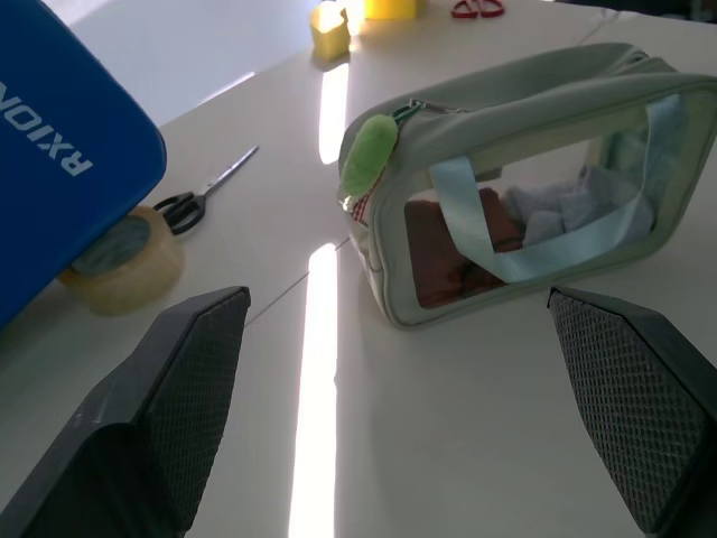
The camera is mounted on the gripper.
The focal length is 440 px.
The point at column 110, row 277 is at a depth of 386 mm.
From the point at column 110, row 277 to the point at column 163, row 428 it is 377 mm.
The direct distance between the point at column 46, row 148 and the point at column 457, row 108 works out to 316 mm.
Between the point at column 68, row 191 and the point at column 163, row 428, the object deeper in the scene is the point at column 68, row 191.
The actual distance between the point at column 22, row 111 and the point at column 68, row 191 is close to 65 mm.
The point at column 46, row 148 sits 345 mm from the camera.
